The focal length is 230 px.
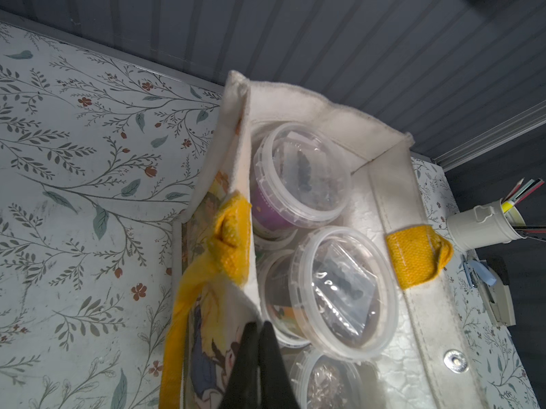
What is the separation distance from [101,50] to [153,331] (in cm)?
40.0

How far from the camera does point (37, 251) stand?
0.743ft

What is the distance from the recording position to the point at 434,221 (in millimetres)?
638

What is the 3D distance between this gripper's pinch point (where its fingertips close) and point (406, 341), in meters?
0.132

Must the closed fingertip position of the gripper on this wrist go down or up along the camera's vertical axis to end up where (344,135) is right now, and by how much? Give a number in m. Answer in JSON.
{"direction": "up", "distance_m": 0.099}

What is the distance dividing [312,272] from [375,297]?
0.044 metres

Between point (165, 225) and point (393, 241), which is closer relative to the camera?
point (393, 241)

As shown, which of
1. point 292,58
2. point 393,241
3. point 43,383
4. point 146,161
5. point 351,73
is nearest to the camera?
point 393,241

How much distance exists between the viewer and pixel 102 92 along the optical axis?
0.321 m

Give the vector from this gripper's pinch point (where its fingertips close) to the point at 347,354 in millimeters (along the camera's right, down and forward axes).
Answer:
(40, 13, 10)

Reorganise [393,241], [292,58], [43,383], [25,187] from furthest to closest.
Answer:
[292,58], [25,187], [43,383], [393,241]

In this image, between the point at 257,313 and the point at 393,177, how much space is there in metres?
0.154

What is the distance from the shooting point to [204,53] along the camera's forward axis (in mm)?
410

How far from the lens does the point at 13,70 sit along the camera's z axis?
27.3 centimetres

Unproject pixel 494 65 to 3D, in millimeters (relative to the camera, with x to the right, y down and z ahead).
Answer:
(453, -268, 504)

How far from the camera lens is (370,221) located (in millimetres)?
185

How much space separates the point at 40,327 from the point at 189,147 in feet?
0.883

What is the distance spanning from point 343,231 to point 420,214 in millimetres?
77

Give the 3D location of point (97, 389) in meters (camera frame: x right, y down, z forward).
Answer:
(-0.175, 0.173, 0.215)

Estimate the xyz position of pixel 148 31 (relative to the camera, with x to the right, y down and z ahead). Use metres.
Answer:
(-0.207, -0.269, 0.365)

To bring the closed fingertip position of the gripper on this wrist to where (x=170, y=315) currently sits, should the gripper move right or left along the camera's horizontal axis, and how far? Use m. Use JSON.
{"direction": "left", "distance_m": 0.118}

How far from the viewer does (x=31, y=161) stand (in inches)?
9.82

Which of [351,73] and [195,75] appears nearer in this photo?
[195,75]

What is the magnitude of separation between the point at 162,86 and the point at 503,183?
34.61 inches

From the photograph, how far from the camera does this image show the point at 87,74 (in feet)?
1.048

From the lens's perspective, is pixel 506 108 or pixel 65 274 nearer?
pixel 65 274

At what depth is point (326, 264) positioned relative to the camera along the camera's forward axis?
4.61 inches
